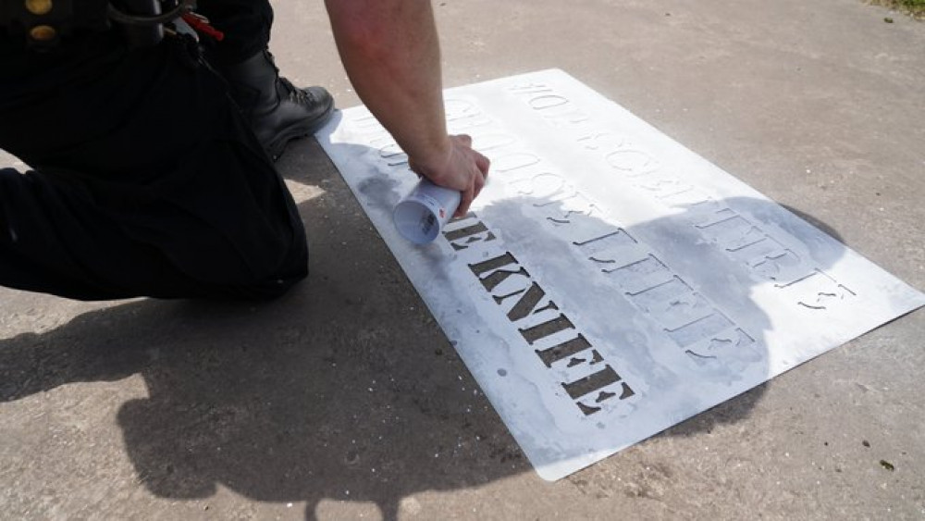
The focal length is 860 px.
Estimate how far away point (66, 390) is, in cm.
128.8
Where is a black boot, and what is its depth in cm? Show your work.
Location: (276, 103)
Endpoints: (221, 67), (314, 131)
Size in the image = √((314 - 221)² + (131 - 67)²) = 113 px
Actual size ≈ 23.0 cm
Depth = focal length × actual size / size in the image = 860 × 23.0 / 113 = 175.0 cm
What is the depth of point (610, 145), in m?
1.82
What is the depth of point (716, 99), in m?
2.02
